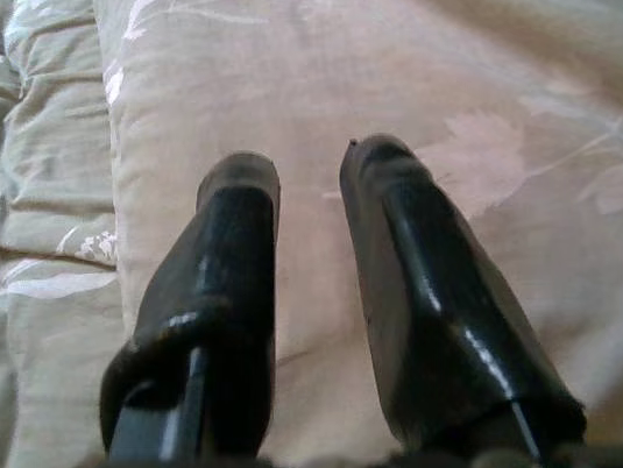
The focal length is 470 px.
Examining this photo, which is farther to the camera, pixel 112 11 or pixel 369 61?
pixel 112 11

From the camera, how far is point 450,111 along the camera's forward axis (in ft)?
0.790

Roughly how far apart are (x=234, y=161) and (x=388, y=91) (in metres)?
0.169

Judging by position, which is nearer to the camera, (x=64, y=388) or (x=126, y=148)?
(x=126, y=148)

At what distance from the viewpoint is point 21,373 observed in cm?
30.7

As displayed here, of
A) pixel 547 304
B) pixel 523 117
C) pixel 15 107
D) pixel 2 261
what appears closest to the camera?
pixel 547 304

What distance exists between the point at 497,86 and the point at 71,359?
0.307 metres

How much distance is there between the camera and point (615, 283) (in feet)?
0.623

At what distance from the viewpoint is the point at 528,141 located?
227mm

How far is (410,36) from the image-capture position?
0.265m

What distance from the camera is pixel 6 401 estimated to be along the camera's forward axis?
300mm

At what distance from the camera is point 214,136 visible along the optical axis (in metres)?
0.237

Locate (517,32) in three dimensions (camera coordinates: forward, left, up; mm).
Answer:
(253, -113, 110)

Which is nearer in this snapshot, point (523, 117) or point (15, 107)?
point (523, 117)

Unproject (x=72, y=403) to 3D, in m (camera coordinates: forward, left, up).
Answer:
(0.293, 0.150, -0.107)

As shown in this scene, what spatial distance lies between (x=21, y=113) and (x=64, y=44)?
88 millimetres

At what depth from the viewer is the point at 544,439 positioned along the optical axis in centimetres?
6.2

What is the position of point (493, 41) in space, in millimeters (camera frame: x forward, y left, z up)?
(256, -101, 107)

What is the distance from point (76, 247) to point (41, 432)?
125 mm

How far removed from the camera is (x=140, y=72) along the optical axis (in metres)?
0.274

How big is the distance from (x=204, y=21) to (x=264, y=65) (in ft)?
0.216

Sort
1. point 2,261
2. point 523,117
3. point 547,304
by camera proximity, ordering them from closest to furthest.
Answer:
1. point 547,304
2. point 523,117
3. point 2,261

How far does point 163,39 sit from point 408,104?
0.517ft
